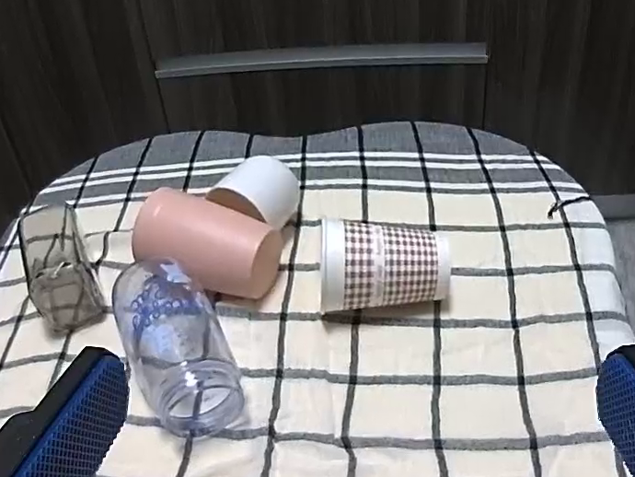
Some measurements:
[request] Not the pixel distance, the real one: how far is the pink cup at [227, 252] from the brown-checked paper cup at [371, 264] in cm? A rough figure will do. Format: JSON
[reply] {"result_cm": 11}
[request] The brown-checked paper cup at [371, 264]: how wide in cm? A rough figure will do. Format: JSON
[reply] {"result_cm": 6}
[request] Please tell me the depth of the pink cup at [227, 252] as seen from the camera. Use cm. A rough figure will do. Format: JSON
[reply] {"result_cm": 42}
